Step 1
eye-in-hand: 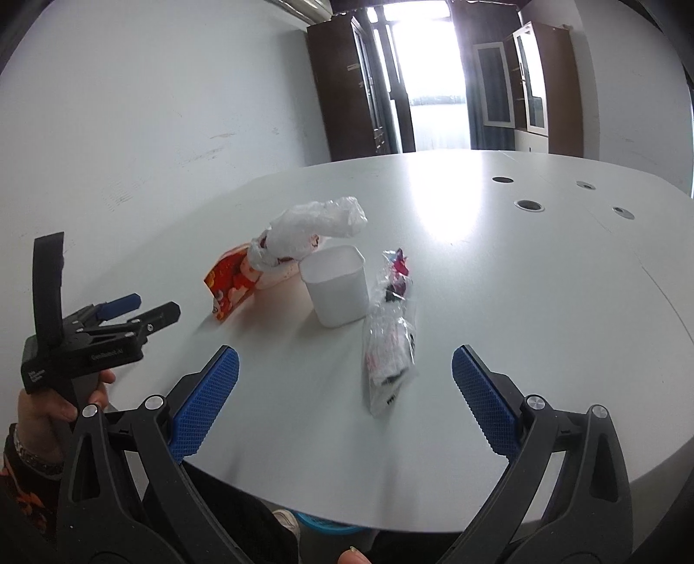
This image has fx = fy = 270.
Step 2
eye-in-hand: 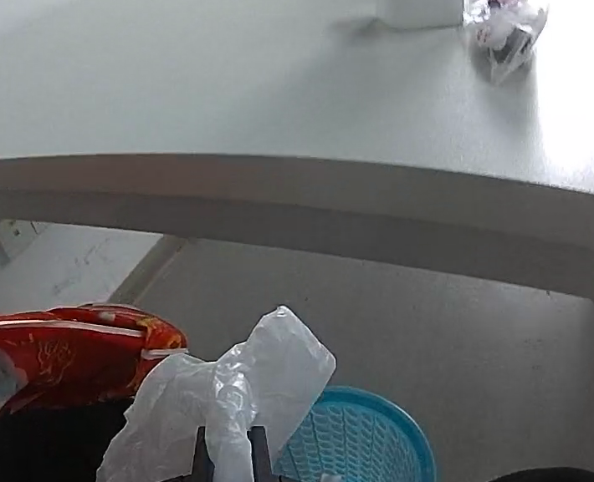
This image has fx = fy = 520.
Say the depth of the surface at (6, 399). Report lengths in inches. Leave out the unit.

7.5

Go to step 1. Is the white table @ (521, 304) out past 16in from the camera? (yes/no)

No

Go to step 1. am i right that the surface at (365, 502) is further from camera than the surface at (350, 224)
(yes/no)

No

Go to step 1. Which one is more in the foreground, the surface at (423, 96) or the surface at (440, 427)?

surface at (440, 427)

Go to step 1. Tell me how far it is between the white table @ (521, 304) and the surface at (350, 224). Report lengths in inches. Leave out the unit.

7.7

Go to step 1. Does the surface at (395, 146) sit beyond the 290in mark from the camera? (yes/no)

No

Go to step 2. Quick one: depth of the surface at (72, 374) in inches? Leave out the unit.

8.2

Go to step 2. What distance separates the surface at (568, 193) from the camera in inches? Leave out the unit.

6.2

